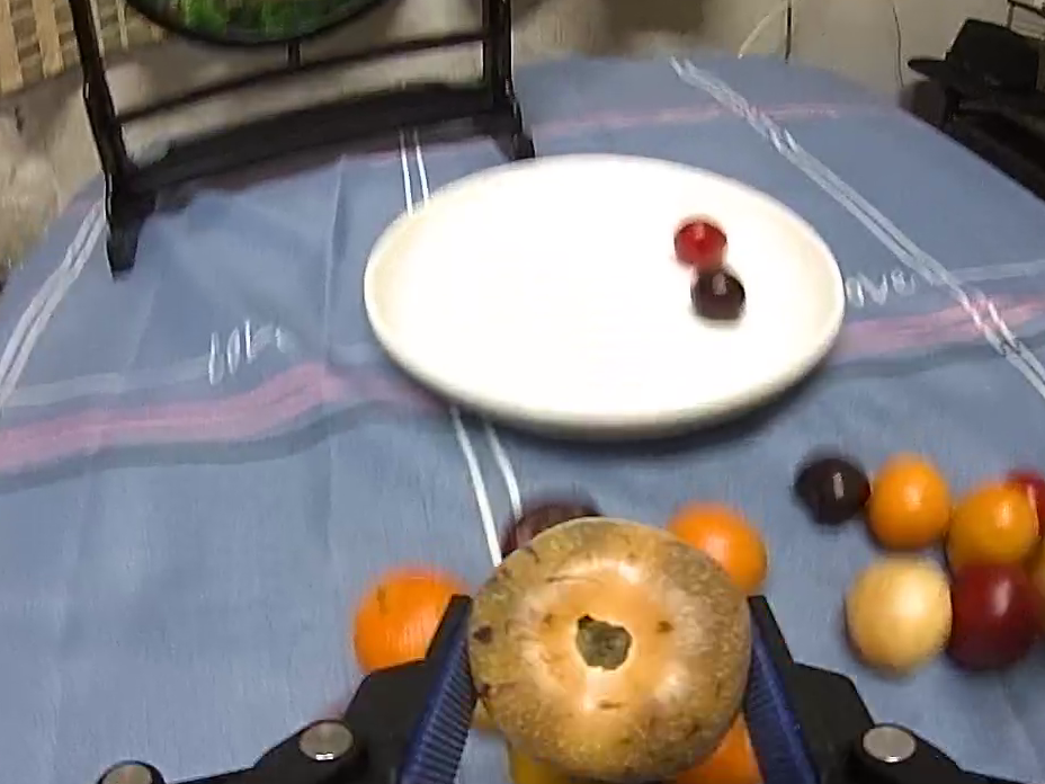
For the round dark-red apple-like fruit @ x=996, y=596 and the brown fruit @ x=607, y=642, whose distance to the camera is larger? the round dark-red apple-like fruit
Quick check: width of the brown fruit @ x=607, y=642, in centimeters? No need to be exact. roughly 4 cm
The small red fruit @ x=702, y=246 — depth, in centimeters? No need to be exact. roughly 39 cm
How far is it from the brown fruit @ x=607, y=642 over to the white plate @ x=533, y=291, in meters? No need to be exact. roughly 0.31 m
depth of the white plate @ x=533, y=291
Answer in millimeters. roughly 388 mm
